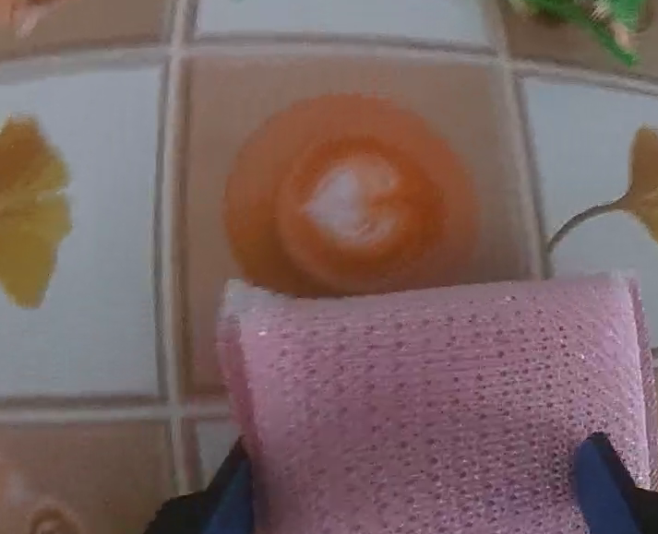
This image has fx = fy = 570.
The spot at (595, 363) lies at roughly 11.7cm from the camera.
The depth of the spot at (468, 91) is 16.0cm.
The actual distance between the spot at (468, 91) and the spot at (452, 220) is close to 4.2cm.
